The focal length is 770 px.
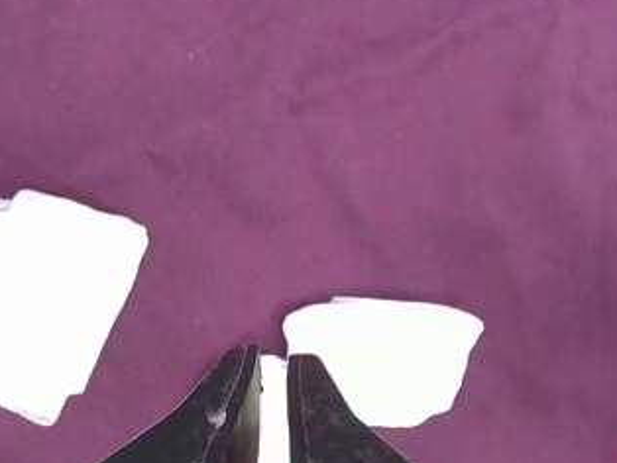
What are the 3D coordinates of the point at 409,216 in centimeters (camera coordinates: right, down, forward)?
(4.0, -0.5, 30.5)

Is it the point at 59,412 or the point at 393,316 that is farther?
the point at 393,316

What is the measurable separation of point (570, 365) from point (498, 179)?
0.332ft

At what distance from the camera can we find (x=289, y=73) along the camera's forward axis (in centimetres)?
27.5

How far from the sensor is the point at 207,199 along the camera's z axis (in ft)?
0.90

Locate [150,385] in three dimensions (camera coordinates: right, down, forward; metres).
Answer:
(-0.059, 0.058, 0.285)

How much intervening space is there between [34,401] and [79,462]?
0.116 ft

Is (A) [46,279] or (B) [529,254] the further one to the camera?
(B) [529,254]

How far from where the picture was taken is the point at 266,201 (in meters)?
0.28

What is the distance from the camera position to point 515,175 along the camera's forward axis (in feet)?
1.04

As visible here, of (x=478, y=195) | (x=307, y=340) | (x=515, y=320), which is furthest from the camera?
(x=515, y=320)

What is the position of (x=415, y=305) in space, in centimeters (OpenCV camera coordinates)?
(4.3, 3.0, 31.2)

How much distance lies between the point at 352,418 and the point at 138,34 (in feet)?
0.61

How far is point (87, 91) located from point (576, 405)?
10.22 inches

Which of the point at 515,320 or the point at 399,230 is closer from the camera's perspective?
the point at 399,230

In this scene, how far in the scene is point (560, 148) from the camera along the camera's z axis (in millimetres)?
322

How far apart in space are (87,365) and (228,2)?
13.5cm

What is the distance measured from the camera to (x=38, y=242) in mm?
251

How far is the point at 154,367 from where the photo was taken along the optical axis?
284 mm

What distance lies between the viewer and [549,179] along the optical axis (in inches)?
12.74

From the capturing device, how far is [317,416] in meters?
0.10

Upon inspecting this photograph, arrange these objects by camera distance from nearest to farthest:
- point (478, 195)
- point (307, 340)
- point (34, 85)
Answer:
1. point (34, 85)
2. point (307, 340)
3. point (478, 195)

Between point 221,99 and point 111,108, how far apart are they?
0.123ft
